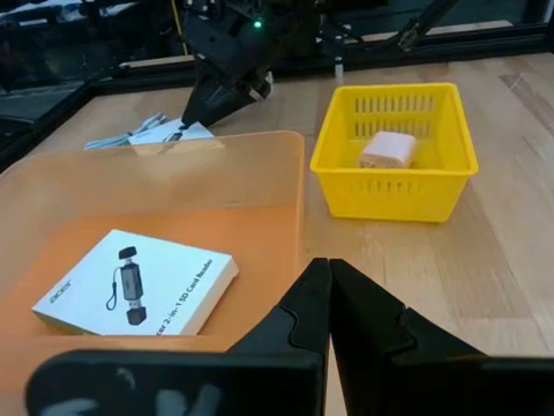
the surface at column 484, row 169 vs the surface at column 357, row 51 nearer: the surface at column 484, row 169
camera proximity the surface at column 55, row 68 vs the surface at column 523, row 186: the surface at column 523, row 186
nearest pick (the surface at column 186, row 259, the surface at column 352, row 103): the surface at column 186, row 259
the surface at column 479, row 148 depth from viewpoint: 14 inches
